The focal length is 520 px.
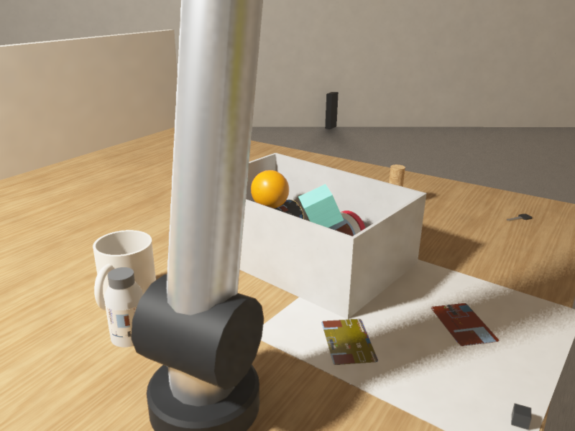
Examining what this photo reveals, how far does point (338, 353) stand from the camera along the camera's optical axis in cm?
62.9

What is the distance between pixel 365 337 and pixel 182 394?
0.828 ft

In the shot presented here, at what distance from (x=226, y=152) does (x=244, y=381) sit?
0.800ft

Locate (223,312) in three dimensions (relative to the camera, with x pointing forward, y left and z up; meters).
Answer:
(0.462, 0.057, -0.086)

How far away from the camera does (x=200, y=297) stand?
46.3 centimetres

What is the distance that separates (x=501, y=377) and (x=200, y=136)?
435 mm

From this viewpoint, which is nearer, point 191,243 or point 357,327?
point 191,243

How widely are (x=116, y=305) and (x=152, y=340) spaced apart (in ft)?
0.503

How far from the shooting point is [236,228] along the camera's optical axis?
464 mm

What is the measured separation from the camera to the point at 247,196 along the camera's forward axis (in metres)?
0.923

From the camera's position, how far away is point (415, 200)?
0.759 m

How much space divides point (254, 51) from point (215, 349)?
0.832 feet

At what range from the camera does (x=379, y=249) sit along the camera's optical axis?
70.9 centimetres

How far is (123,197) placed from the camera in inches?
41.99

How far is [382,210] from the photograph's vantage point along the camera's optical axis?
84.0 centimetres

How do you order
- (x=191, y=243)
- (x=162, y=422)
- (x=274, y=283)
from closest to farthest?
(x=191, y=243) → (x=162, y=422) → (x=274, y=283)

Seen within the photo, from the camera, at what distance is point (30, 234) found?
910mm

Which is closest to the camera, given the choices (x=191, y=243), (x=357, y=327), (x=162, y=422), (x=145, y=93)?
(x=191, y=243)

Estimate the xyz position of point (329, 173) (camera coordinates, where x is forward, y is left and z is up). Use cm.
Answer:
(88.5, -7.1, 7.1)

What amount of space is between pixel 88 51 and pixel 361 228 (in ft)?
2.781

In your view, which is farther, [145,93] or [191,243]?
[145,93]

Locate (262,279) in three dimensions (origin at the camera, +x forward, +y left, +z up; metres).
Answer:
(0.779, 0.037, -0.095)

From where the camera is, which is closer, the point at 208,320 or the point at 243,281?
the point at 208,320
